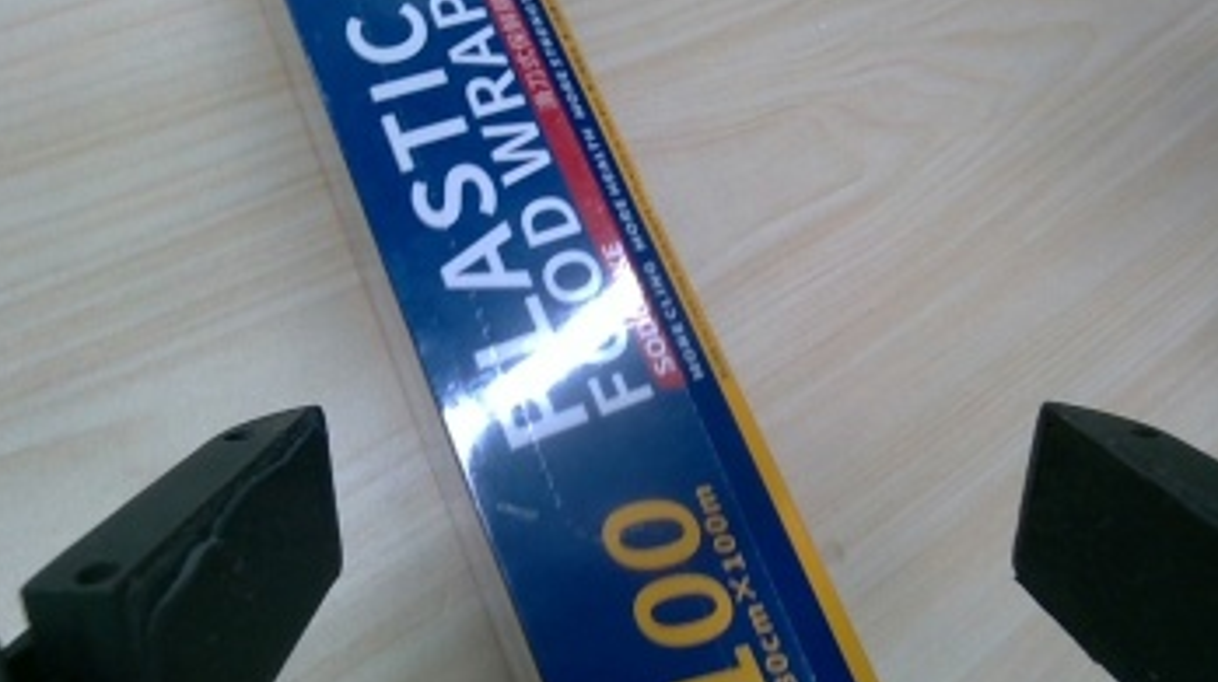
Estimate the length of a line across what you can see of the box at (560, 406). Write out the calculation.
True size ≈ 4.7 cm
Edge pixels: (455, 455), (709, 338)
Apparent size = sqrt((709 - 455)^2 + (455 - 338)^2) = 280 px
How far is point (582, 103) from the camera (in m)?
0.139
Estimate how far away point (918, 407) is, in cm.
20.3
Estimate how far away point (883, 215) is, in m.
0.218
